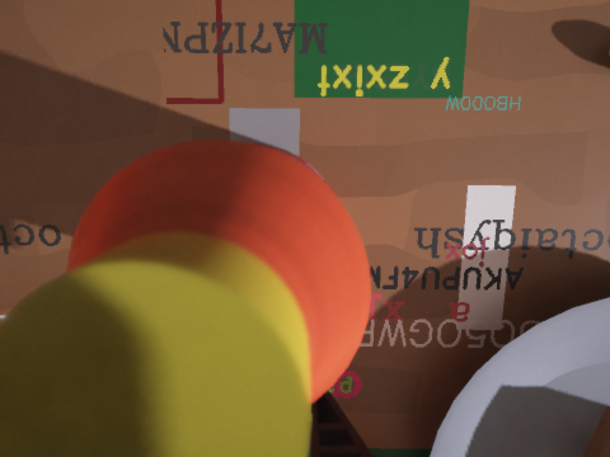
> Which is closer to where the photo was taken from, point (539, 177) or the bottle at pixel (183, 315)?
the bottle at pixel (183, 315)
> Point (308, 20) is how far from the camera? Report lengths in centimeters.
13.3 centimetres
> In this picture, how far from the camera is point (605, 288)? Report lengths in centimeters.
15.1 centimetres
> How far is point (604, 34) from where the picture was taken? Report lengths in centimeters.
13.5 centimetres
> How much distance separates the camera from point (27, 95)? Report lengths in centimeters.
13.7 centimetres
